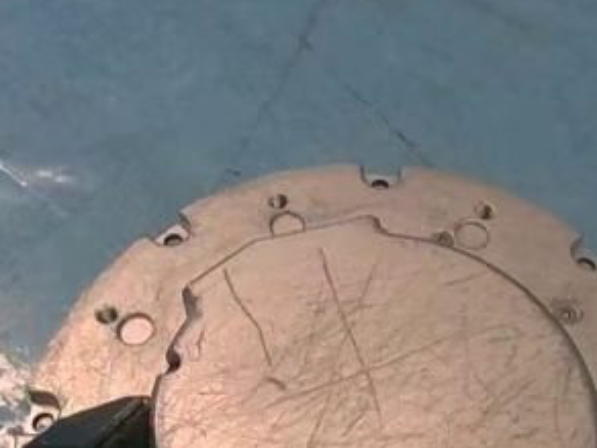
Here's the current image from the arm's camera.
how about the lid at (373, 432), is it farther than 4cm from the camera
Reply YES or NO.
YES
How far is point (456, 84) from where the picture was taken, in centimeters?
21.2cm
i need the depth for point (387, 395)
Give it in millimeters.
97mm
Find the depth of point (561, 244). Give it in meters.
0.121m
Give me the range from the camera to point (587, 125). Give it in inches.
8.1in
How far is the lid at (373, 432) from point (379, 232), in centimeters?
3.0cm
